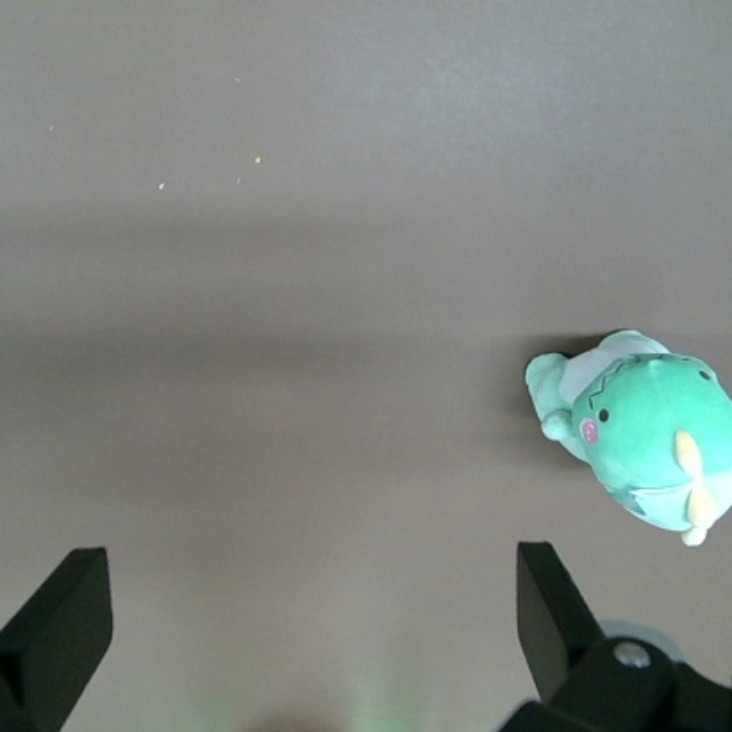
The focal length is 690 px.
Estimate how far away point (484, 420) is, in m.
0.60
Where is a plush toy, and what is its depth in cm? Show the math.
Position in the image: (643, 411)
Opposite edges: (596, 474), (700, 361)
Apparent size = √((700 - 596)² + (474 - 361)²) = 154 px
Real size ≈ 9.7 cm
Distance = focal length × real size / apparent size = 690 × 9.7 / 154 = 43.5 cm
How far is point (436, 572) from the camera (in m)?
0.64
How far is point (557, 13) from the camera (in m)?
0.52
